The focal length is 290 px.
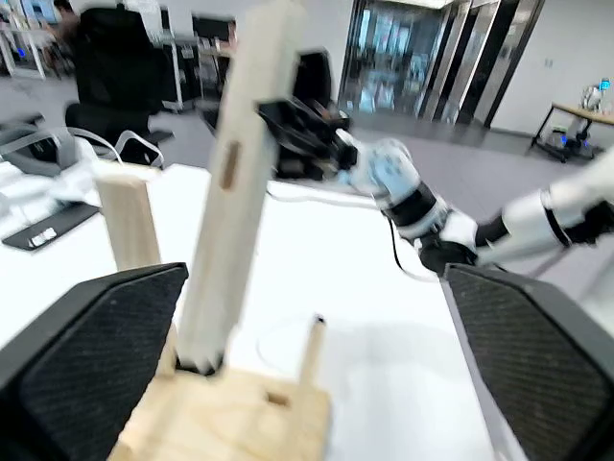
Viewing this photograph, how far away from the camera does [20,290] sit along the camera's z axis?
1.362 feet

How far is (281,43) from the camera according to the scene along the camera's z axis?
0.707 feet

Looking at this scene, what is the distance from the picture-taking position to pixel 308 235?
61.8cm

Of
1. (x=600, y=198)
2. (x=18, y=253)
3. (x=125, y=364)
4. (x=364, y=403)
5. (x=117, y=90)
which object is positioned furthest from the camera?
(x=117, y=90)

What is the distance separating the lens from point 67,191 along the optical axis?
1.916 ft

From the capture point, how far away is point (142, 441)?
269 mm

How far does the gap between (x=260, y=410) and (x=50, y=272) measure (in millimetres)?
403

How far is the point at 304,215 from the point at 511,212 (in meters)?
0.43

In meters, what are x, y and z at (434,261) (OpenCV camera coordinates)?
(0.157, 0.012, 0.377)

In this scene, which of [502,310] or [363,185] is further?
[363,185]

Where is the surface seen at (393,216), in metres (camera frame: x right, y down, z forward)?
(0.102, -0.045, 0.367)

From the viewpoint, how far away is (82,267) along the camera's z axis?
466 millimetres

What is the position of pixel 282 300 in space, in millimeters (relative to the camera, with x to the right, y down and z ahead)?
(-49, 77, 461)

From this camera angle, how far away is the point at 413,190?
1.132 ft

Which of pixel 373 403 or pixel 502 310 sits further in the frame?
pixel 373 403

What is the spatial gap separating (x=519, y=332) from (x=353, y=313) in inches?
15.84

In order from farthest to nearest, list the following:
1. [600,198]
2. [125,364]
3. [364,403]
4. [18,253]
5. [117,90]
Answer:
[117,90]
[18,253]
[364,403]
[600,198]
[125,364]

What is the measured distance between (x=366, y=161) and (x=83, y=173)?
660 mm

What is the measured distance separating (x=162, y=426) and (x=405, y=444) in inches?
9.84

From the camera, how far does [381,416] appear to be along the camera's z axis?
1.101ft

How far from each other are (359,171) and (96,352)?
0.984ft

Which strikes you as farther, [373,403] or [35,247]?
[35,247]

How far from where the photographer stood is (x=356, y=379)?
36.7 centimetres
